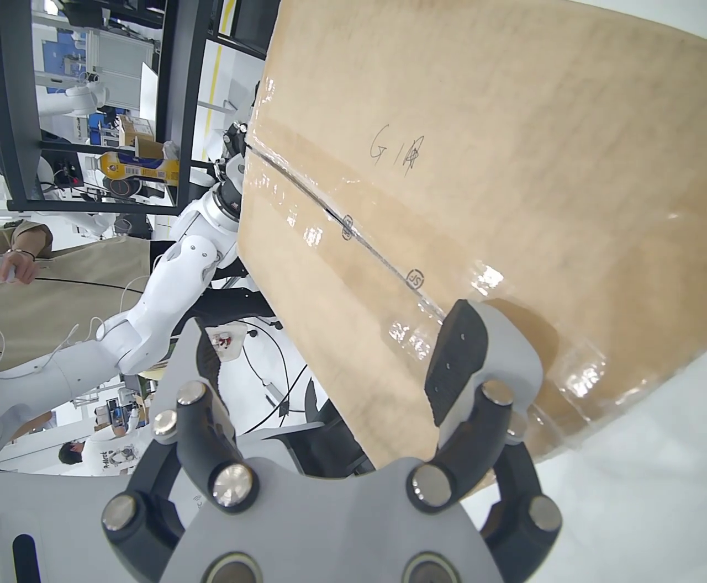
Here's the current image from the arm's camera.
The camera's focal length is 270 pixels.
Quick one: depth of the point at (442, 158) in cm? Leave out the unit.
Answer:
10.9
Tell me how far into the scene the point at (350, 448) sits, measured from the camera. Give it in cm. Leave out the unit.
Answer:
74.8
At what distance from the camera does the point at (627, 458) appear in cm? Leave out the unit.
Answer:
19.5
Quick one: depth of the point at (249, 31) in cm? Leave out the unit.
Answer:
138.4
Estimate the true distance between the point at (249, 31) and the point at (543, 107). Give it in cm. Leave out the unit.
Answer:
204.2
